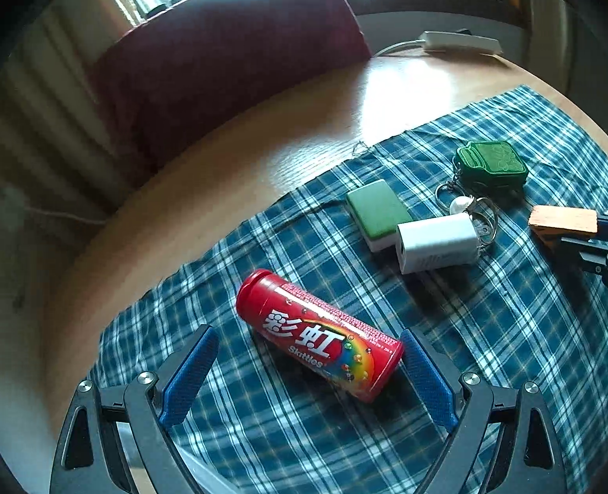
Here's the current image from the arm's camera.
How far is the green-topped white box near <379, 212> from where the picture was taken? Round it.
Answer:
Around 6 inches
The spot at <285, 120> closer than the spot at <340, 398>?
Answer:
No
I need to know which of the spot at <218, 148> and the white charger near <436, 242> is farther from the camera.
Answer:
The spot at <218, 148>
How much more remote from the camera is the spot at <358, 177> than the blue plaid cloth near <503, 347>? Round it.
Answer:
Around 4 inches
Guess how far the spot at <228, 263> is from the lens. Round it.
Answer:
Around 7 inches
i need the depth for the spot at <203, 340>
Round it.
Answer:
Around 4 inches
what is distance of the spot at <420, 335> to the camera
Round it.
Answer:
Around 4 inches
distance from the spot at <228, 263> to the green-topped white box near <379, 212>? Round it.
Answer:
Around 5 inches
